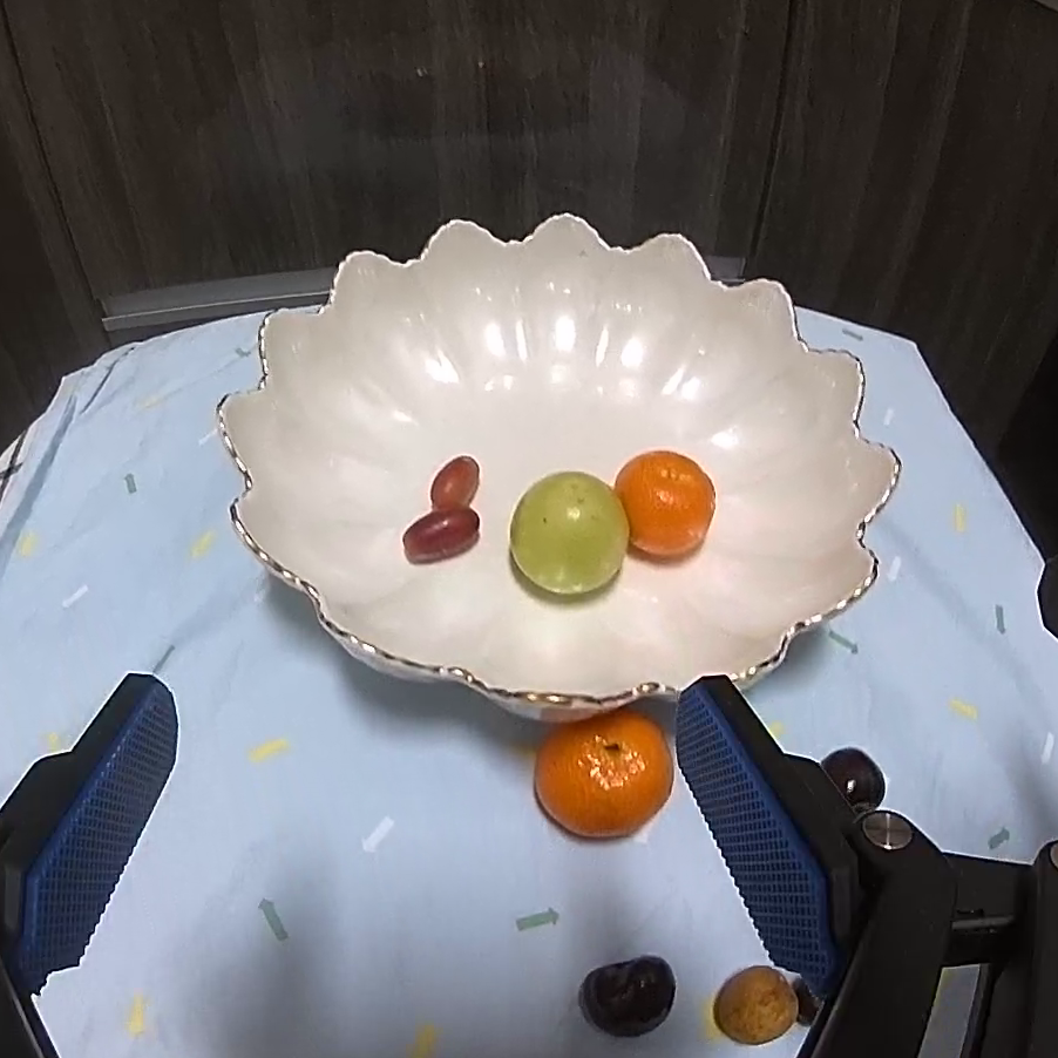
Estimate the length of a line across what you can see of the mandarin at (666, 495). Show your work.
Actual size ~ 4.8 cm
Opposite edges: (655, 450), (683, 559)
Size in the image = sqrt((683 - 655)**2 + (559 - 450)**2) = 113 px
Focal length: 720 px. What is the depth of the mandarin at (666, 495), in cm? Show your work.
Distance = focal length * actual size / size in the image = 720 * 4.8 / 113 = 30.6 cm
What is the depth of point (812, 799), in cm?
7.6
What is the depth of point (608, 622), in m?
0.287
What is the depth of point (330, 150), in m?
0.505
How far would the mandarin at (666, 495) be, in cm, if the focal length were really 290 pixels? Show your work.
Distance = focal length * actual size / size in the image = 290 * 4.8 / 113 = 12.3 cm
